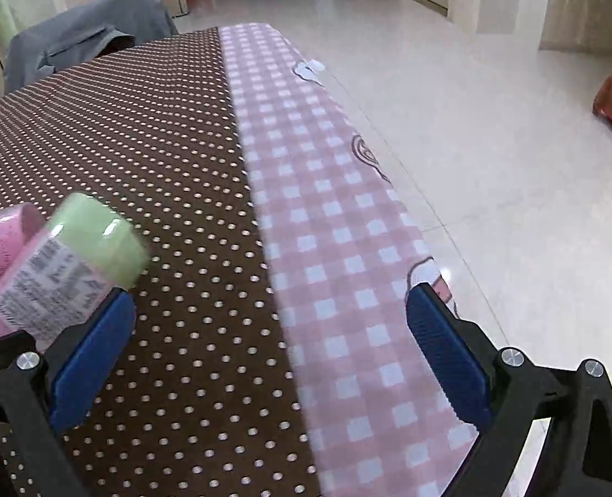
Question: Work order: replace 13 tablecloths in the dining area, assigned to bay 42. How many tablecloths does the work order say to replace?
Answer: 13 tablecloths

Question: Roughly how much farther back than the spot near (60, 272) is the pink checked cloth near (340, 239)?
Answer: roughly 8.1 centimeters

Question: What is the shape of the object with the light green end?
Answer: Roughly cylindrical

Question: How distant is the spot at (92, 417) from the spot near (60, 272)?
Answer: roughly 8.6 centimeters

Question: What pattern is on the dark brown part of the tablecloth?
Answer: Small white polka dots

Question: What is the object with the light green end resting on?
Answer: The tablecloth

